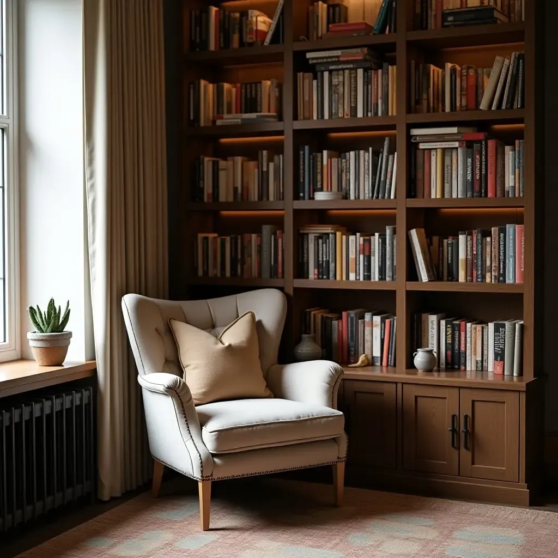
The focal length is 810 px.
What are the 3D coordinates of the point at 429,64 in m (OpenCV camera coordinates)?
(0.77, -1.11, 4.16)

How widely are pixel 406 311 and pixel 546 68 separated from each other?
1.43 m

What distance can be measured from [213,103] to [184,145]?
0.29 m

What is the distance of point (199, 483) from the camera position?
11.0ft

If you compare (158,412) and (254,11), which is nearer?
(158,412)

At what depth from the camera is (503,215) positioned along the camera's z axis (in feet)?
13.6

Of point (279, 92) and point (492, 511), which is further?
point (279, 92)

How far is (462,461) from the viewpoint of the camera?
382 cm

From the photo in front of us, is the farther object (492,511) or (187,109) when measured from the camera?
(187,109)

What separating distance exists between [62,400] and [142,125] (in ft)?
4.66

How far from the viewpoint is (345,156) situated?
4199 mm

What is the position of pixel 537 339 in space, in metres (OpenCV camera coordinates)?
(1.25, 0.29, 3.90)

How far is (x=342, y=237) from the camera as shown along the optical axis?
13.8 ft

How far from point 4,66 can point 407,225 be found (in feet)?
6.79

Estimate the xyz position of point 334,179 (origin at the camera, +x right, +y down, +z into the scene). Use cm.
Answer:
(29, -52, 421)

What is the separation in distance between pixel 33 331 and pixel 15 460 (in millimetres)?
681

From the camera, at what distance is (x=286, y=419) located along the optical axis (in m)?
3.43

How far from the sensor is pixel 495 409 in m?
3.74

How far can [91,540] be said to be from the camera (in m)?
3.29

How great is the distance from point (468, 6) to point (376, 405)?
2.01 meters

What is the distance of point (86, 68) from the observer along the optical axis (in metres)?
3.70
